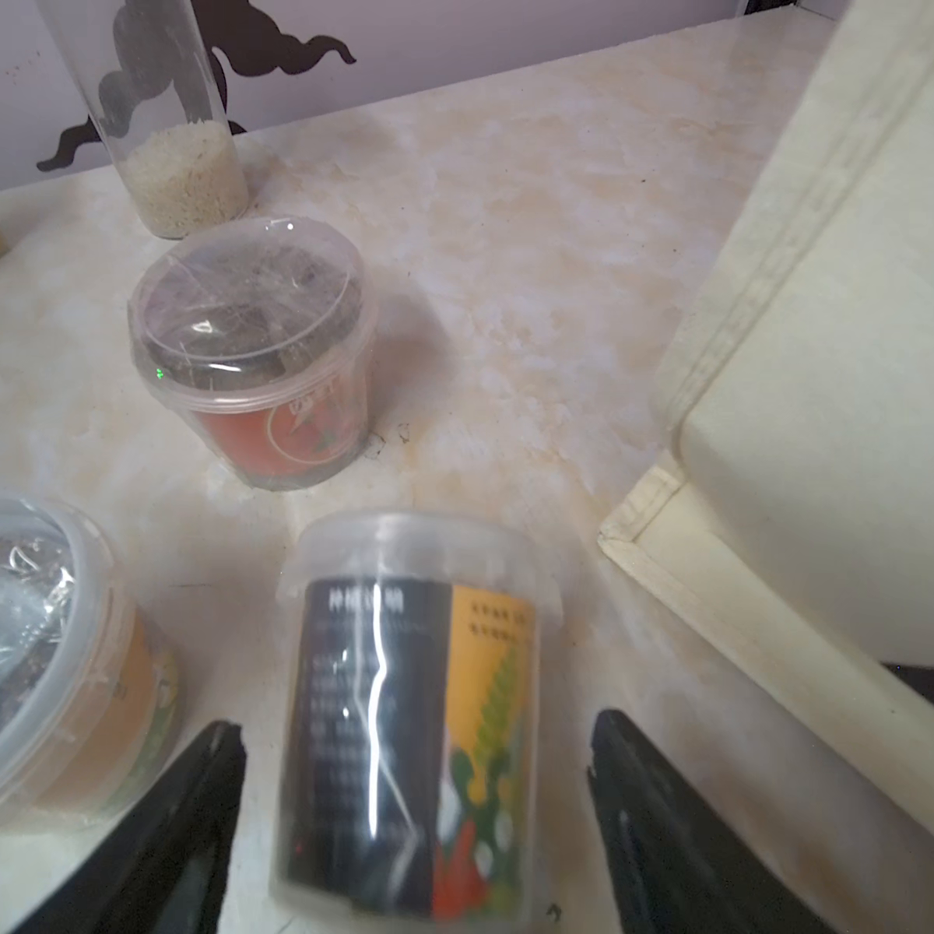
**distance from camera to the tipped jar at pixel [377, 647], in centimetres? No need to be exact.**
Around 11 centimeters.

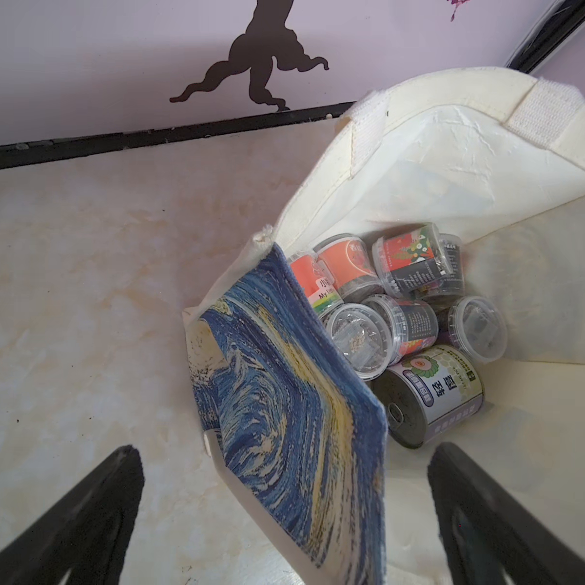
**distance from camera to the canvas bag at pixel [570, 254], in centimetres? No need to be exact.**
Around 30 centimeters.

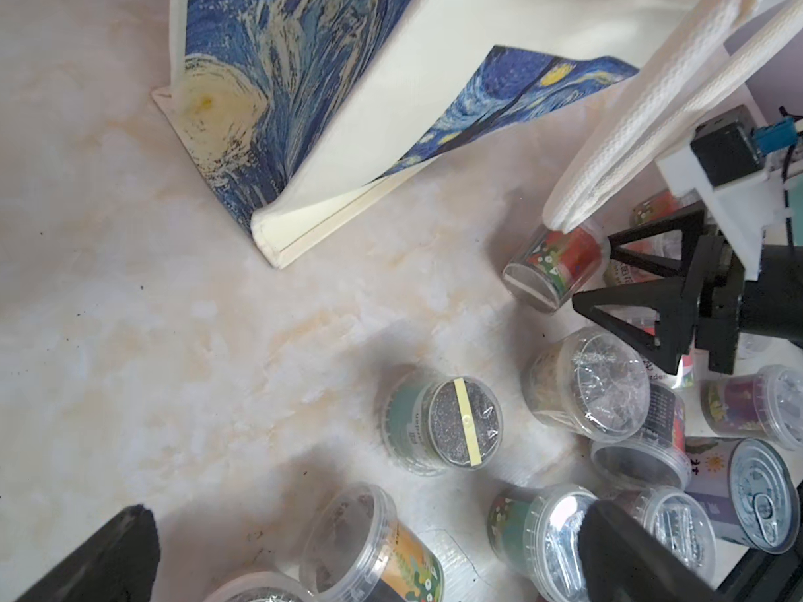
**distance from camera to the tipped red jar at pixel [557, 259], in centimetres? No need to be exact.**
Around 36 centimeters.

